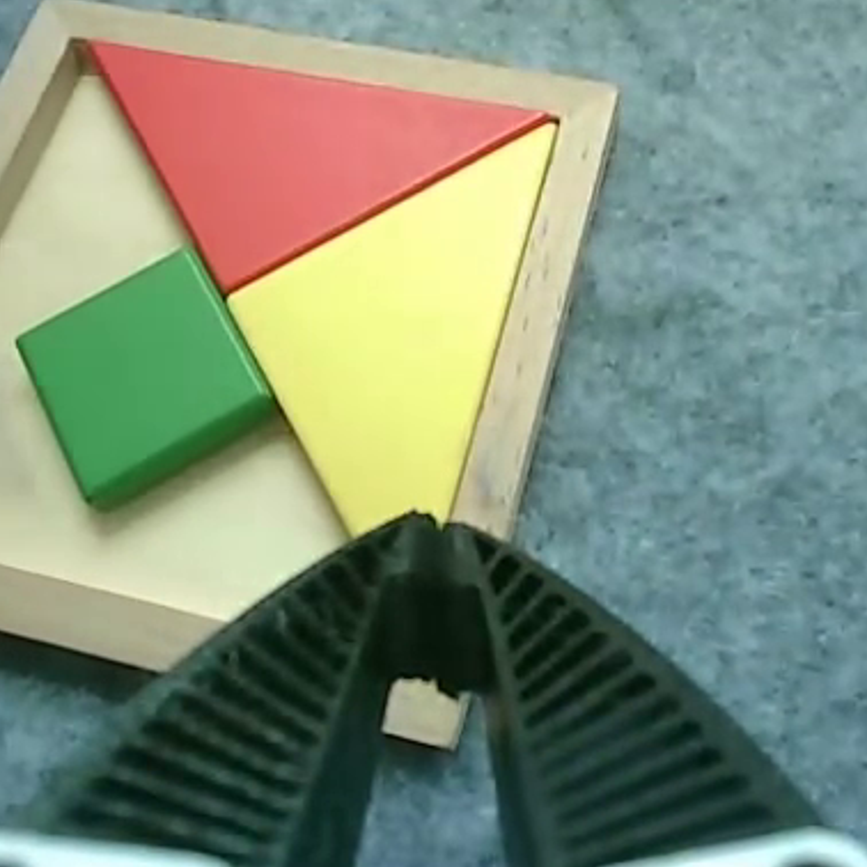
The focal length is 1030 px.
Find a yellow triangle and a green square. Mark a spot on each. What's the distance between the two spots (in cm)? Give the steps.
Yellow triangle: at (397, 361), depth ≈ 17.4 cm
Green square: at (143, 375), depth ≈ 17.5 cm
Offset across the image ≈ 4.3 cm
Depth offset = 17.5 − 17.4 = 0.1 cm
Straight-line distance = √(offset across the image² + depth offset²) = √(4.3² + 0.1²) = 4.3 cm
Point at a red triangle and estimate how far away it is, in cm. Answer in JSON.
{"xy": [283, 147], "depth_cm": 19.3}
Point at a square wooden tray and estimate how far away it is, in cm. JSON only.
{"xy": [579, 212], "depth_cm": 18.3}
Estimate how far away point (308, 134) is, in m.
0.19
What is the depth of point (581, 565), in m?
0.16
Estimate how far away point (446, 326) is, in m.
0.18
